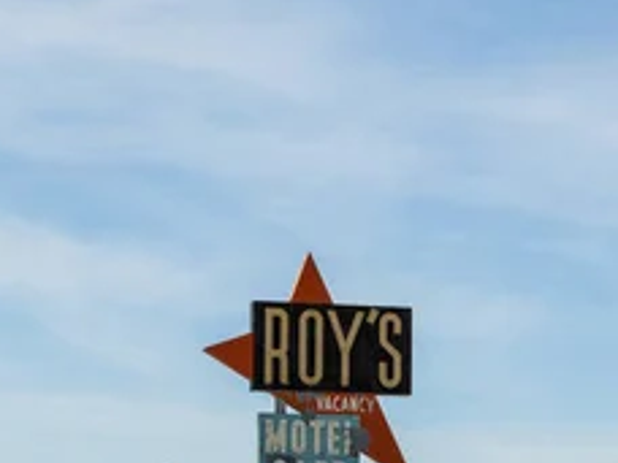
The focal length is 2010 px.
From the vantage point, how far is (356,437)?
59364 millimetres

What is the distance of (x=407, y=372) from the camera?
195ft

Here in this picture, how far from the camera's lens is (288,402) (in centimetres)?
5957

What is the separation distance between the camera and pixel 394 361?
59.3 meters

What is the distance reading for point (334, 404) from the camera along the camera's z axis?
60674 mm

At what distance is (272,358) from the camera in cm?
5794

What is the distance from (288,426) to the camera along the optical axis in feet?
192

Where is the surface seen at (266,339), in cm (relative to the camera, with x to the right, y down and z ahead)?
(-120, 312, 5794)

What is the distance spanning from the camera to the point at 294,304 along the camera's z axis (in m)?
58.4

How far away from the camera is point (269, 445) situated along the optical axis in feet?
191
